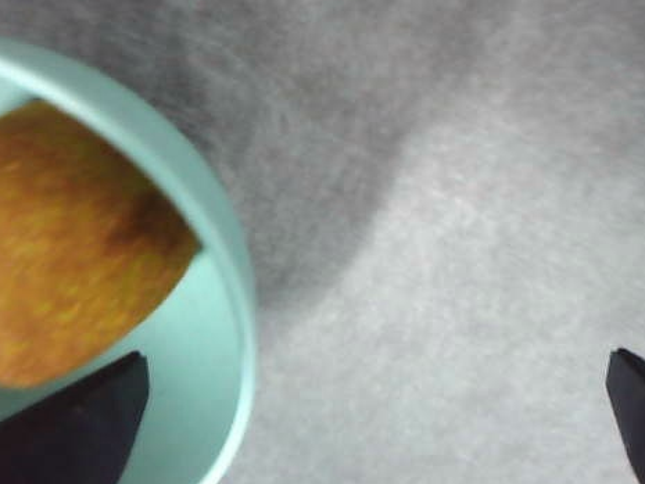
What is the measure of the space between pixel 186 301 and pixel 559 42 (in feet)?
0.38

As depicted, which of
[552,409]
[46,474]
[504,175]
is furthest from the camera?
[552,409]

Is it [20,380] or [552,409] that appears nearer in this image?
[20,380]

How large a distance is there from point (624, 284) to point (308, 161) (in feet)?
0.31

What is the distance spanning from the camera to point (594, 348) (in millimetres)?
179

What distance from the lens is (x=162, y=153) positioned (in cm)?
11.3

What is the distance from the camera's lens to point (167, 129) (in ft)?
0.41

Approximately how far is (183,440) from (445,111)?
0.10 metres

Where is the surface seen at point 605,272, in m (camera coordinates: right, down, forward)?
(0.078, 0.009, 0.168)

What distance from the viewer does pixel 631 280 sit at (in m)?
0.17

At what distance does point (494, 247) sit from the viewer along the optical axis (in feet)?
0.55

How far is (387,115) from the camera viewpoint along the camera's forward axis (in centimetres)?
15.4

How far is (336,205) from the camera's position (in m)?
0.17

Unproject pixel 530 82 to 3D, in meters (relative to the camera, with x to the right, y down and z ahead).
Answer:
(0.050, -0.039, 0.147)

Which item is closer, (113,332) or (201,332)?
(113,332)

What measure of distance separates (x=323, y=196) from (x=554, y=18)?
7.1 centimetres

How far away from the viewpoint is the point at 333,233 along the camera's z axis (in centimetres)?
17.0

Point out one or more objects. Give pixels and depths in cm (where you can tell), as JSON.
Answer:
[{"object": "brownish-orange fruit", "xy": [42, 251], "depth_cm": 12.8}, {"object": "mint-green bowl", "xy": [222, 305]}]
